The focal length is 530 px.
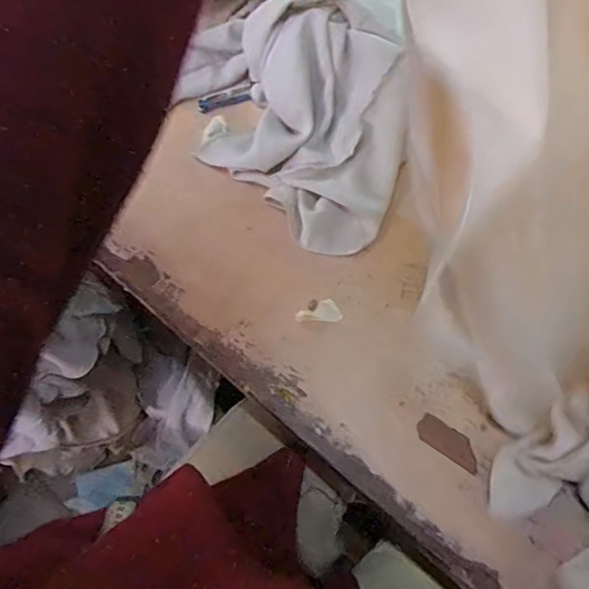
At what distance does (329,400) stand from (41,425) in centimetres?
43.9

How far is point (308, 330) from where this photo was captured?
18.62 inches

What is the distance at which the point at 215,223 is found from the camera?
52.1 cm

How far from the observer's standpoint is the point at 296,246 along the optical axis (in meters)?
0.512

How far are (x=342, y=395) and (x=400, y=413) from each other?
50 mm

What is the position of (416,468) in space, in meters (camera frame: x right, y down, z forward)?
(0.096, 0.138, 0.421)

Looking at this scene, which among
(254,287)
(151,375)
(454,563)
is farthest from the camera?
(151,375)

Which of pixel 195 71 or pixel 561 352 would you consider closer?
pixel 561 352

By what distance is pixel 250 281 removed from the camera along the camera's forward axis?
49.7 cm

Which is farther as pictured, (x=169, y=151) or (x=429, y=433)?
(x=169, y=151)

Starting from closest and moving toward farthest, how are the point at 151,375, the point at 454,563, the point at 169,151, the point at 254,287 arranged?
1. the point at 454,563
2. the point at 254,287
3. the point at 169,151
4. the point at 151,375

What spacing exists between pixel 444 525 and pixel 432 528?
1.0 cm

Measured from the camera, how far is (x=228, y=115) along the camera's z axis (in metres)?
0.560

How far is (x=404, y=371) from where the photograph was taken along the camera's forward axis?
1.490 ft

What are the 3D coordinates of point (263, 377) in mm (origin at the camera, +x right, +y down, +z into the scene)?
(-26, 70, 449)

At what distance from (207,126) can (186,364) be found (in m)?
0.547

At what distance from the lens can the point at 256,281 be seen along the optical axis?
0.497m

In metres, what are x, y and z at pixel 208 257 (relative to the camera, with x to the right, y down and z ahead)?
(-0.083, -0.036, 0.509)

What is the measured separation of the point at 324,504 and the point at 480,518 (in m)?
0.226

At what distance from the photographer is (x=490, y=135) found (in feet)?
0.959

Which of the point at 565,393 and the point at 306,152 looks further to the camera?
the point at 306,152

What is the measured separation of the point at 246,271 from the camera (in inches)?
19.75

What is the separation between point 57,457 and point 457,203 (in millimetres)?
1063
